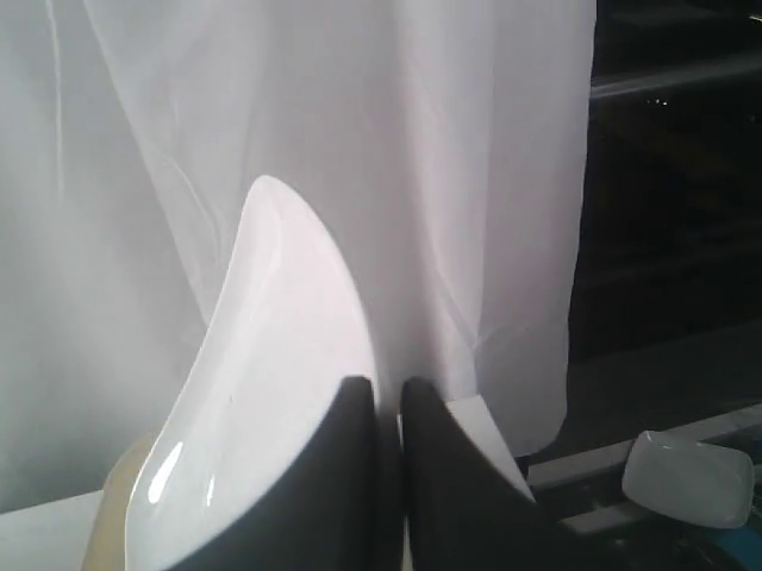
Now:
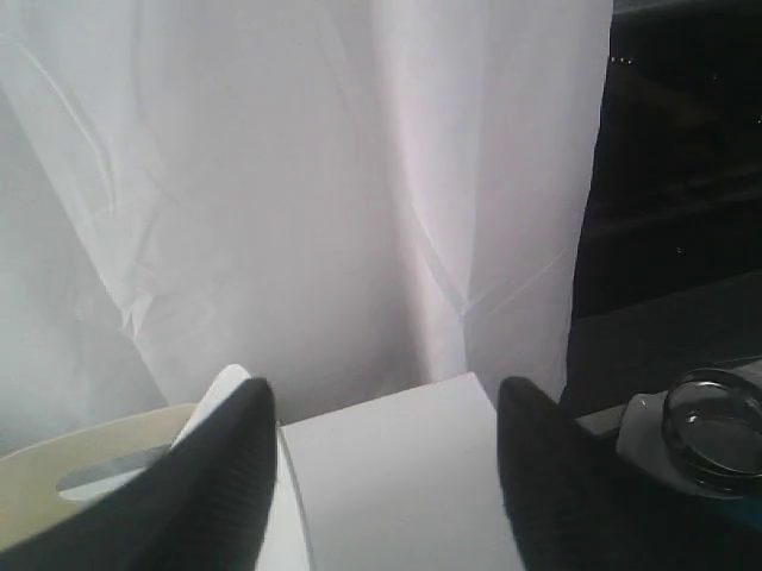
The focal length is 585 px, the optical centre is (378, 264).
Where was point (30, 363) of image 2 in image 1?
[146, 376]
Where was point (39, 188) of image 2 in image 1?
[169, 251]
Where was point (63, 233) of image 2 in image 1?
[181, 282]
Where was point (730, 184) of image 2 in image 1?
[742, 235]
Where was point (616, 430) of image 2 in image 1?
[621, 464]
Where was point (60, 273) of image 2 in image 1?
[175, 310]
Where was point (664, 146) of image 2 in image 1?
[676, 200]
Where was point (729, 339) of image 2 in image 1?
[738, 381]
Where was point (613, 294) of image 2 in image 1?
[630, 335]
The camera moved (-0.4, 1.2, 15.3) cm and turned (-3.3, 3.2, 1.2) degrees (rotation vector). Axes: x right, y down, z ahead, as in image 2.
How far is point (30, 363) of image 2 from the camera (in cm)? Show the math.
Match in image 1: (146, 376)
Lens distortion: small
Corrected for the turn = (146, 376) rotated by (3.3, -3.2, -1.2) degrees = (112, 349)
Shift in x = 112 − 30 = 82 px
Pixels from centre = 112 − 378 = -266 px
Depth = (focal length × move right − pixels from centre × move ahead) ÷ shift = (585 × (-0.4) − (-266) × 15.3) ÷ 82 = (-234 − (-4069.8)) ÷ 82 = 3835.8 ÷ 82 = 46.8 cm
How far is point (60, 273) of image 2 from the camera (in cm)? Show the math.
Match in image 1: (175, 310)
Lens distortion: small
Corrected for the turn = (175, 310) rotated by (3.3, -3.2, -1.2) degrees = (139, 281)
Shift in x = 139 − 60 = 79 px
Pixels from centre = 139 − 378 = -239 px
Depth = (focal length × move right − pixels from centre × move ahead) ÷ shift = (585 × (-0.4) − (-239) × 15.3) ÷ 79 = (-234 − (-3656.7)) ÷ 79 = 3422.7 ÷ 79 = 43.3 cm
